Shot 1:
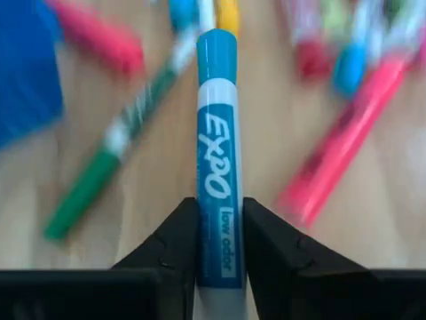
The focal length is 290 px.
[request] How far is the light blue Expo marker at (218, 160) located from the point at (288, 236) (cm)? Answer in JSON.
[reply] {"estimate_cm": 3.5}
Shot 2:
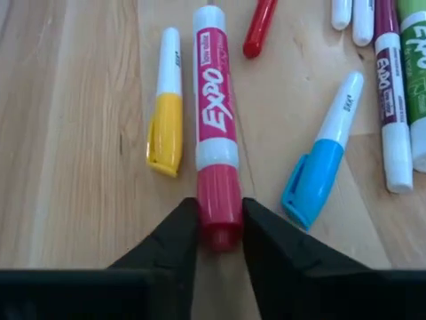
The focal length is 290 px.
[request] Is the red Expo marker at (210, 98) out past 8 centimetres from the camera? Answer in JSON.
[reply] {"estimate": true}
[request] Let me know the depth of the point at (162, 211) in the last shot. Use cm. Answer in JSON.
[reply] {"estimate_cm": 11.2}
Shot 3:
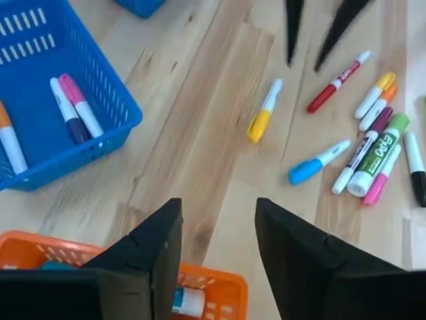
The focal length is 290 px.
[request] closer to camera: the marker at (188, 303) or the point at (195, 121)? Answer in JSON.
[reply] {"estimate": "marker at (188, 303)"}
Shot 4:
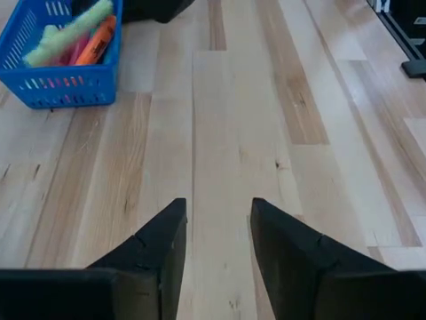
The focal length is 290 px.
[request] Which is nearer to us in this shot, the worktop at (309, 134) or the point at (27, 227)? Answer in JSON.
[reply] {"estimate": "point at (27, 227)"}
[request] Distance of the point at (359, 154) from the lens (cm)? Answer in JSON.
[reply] {"estimate_cm": 27.9}
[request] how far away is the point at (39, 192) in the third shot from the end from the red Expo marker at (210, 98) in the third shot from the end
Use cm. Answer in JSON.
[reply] {"estimate_cm": 7.9}
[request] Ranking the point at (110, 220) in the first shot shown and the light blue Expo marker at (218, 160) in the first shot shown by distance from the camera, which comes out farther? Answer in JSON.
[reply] {"estimate": "point at (110, 220) in the first shot shown"}
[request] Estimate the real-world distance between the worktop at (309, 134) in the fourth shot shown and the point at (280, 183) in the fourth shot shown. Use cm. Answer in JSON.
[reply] {"estimate_cm": 7.0}
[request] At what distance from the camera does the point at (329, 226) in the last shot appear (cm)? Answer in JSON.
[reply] {"estimate_cm": 23.3}
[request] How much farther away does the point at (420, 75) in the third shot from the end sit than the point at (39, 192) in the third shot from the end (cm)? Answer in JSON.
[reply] {"estimate_cm": 2.6}
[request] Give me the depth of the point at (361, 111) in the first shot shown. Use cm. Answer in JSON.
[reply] {"estimate_cm": 15.9}
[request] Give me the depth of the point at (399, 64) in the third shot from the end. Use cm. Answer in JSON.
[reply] {"estimate_cm": 14.6}
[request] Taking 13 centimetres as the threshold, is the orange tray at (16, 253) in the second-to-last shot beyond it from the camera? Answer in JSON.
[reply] {"estimate": true}
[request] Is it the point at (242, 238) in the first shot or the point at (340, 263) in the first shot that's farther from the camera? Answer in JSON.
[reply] {"estimate": "point at (242, 238) in the first shot"}
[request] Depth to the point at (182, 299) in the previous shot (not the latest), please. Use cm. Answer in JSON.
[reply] {"estimate_cm": 19.4}
